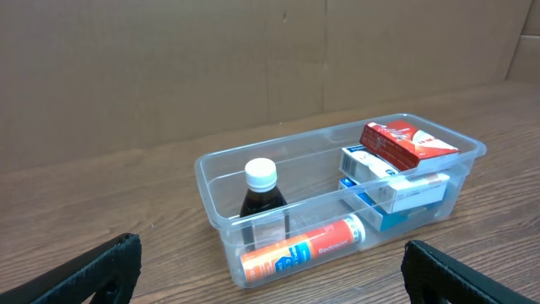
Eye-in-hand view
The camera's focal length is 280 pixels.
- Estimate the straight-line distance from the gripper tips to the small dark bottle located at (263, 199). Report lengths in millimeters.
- 171 millimeters
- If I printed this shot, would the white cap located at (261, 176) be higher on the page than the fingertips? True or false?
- true
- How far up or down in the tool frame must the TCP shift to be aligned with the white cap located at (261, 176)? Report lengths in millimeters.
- down: 59 millimeters
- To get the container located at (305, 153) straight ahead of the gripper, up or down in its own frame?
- down
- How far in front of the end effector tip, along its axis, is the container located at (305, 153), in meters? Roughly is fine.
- 0.26 meters
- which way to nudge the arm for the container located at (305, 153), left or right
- right
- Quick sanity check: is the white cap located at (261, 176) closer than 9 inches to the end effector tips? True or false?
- true
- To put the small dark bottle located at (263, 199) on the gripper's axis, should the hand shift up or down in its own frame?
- down
